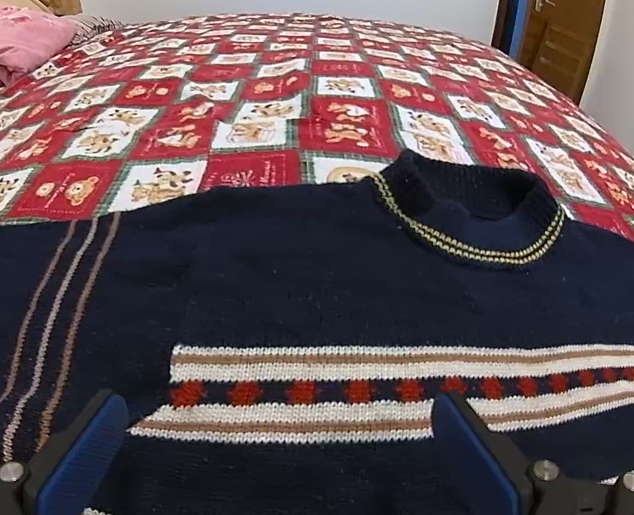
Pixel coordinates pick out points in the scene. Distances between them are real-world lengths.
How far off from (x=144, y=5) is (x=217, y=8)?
15.05 inches

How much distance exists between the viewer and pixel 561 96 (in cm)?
67.6

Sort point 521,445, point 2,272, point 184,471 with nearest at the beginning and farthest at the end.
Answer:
1. point 184,471
2. point 521,445
3. point 2,272

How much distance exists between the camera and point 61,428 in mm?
113

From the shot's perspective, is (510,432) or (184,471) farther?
(510,432)

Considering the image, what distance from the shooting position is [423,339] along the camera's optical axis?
17.2 centimetres

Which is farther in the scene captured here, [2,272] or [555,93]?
[555,93]

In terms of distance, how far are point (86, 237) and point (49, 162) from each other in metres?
0.166

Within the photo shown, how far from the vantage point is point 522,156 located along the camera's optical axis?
369 mm

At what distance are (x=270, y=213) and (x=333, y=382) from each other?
0.109 metres

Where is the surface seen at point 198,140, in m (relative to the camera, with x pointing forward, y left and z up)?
(0.329, 0.111, 0.115)

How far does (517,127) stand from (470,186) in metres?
0.275

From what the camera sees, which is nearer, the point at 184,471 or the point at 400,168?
the point at 184,471

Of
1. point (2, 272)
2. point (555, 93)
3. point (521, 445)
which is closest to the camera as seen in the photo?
point (521, 445)

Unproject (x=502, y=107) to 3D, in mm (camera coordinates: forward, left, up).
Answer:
(489, -294, 238)

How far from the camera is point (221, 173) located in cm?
28.5

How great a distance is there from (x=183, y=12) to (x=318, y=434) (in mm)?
2030

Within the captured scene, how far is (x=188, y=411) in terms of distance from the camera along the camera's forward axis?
134mm

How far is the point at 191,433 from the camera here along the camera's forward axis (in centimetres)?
12.8

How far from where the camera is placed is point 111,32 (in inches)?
37.26

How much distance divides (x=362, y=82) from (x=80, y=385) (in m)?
0.472

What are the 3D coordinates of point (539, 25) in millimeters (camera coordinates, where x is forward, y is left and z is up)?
(1540, -1343, 1379)

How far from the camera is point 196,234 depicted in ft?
0.678
